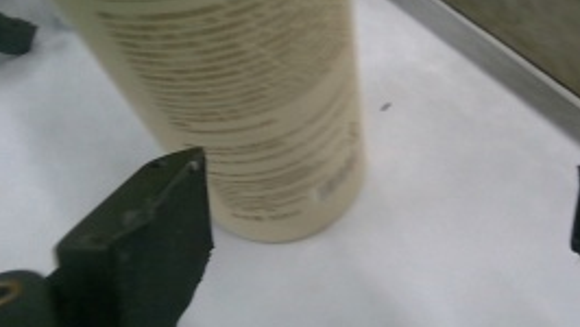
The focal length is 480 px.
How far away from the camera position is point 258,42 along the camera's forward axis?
0.11 meters

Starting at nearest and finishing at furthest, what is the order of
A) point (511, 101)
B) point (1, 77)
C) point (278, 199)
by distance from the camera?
point (278, 199)
point (511, 101)
point (1, 77)

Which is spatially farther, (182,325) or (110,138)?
(110,138)

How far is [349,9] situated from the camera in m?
0.13

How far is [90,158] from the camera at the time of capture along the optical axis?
25.3cm

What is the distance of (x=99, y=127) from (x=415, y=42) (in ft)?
0.58

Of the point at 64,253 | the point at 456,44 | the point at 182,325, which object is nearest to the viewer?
the point at 64,253

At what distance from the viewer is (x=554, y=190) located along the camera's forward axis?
0.20 metres

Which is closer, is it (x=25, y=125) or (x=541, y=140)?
(x=541, y=140)

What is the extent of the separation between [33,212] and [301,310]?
0.14 metres

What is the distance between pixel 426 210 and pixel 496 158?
0.04 metres

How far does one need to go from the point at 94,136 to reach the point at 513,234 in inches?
8.32

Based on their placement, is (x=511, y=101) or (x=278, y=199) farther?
(x=511, y=101)

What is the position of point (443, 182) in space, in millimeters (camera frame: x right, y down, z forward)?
(70, 8, 209)

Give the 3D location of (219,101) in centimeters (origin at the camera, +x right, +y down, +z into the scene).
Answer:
(-1.8, -1.6, 12.5)

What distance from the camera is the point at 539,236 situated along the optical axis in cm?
18.8

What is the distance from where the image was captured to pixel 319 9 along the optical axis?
116 mm

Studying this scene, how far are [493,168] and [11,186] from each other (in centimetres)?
23.4

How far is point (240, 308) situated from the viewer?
0.20m

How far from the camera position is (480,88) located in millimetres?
232

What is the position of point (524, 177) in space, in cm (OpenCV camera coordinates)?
(10.6, 0.7, 20.2)

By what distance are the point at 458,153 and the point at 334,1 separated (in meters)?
0.12

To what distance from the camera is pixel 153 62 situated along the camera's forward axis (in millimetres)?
114
